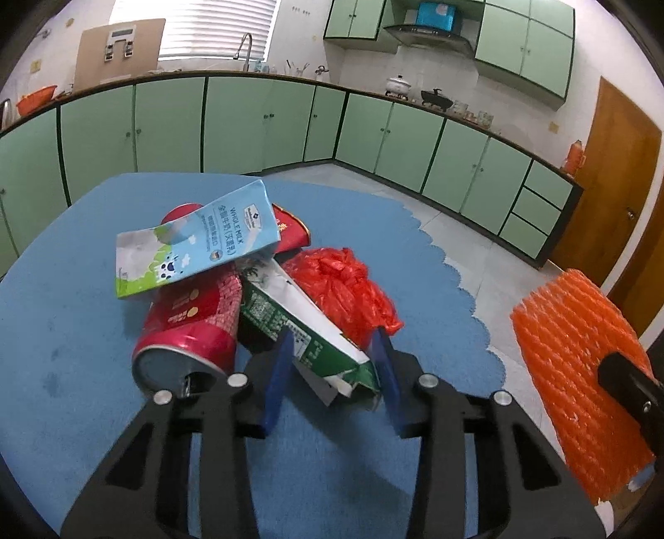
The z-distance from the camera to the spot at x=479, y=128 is 140.6cm.
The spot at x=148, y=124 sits 88.3cm from the camera.
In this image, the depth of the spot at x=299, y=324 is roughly 11.4cm.
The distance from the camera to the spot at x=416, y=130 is 171.1cm.
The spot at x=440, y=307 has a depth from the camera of 20.7cm.
